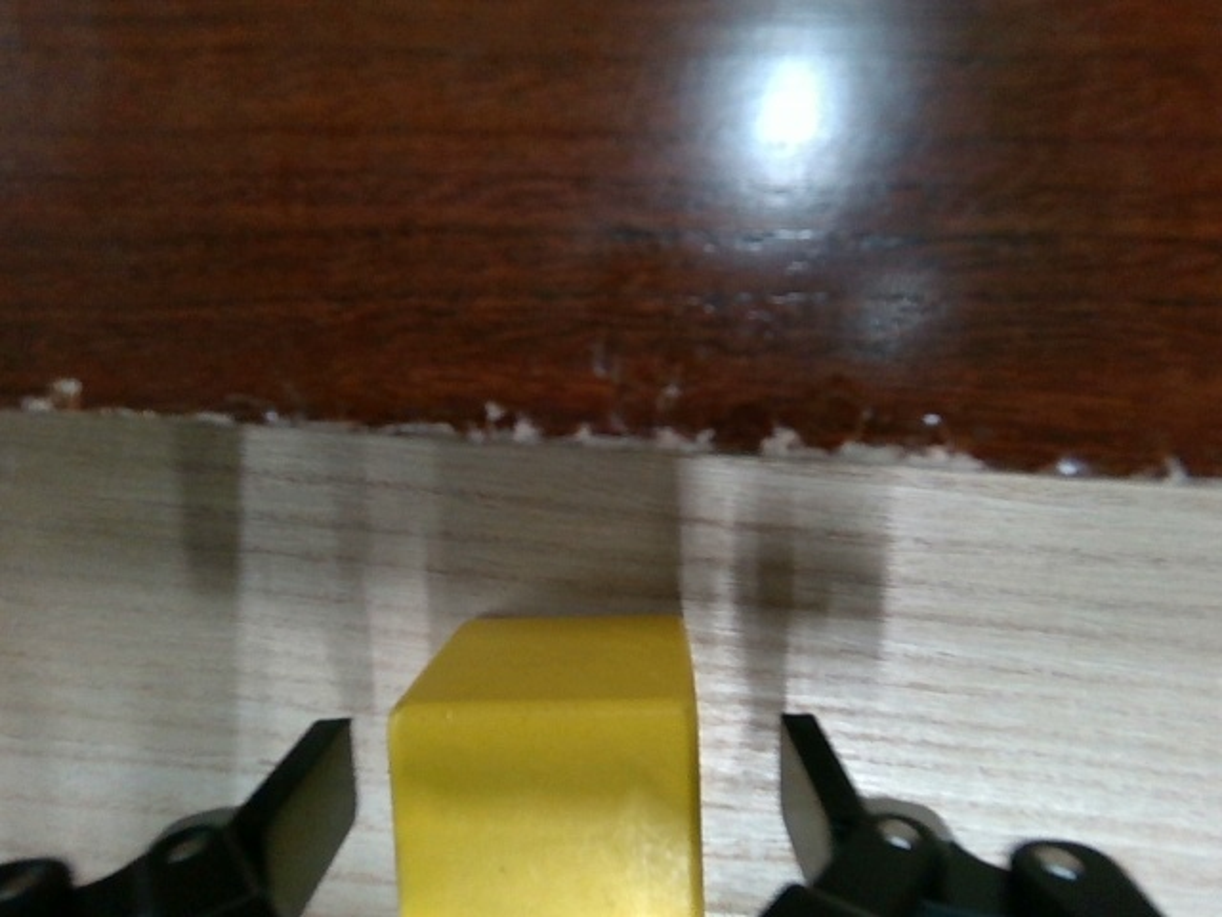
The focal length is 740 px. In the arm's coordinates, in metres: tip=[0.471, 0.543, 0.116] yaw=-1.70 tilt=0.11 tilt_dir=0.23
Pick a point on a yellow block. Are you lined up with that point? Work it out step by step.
Yellow block: pixel (545, 772)
Where the gripper would land: (566, 730)
Offset right in the image ≈ 0.001 m
Offset up in the image ≈ 0.013 m (measured in the arm's xy plane; from this camera angle, the point appears below the landing spot)
Image right, in the arm's axes = (cos(yaw), sin(yaw)) = (cos(-1.70), sin(-1.70)) = (-0.129, -0.992)
Image up, in the arm's axes = (-sin(yaw), cos(yaw)) = (0.992, -0.129)
Move = offset right × image right + offset up × image up = 0.001 × (-0.129, -0.992) + 0.013 × (0.992, -0.129) = (0.013, -0.003) m
Goal = tip + move = (0.471, 0.543) + (0.013, -0.003) = (0.484, 0.540) m
Distance to move = √(0.013² + (-0.003)²) = 0.013 m
Lined up (within 0.02 m)? 0.013 < 0.02, so yes
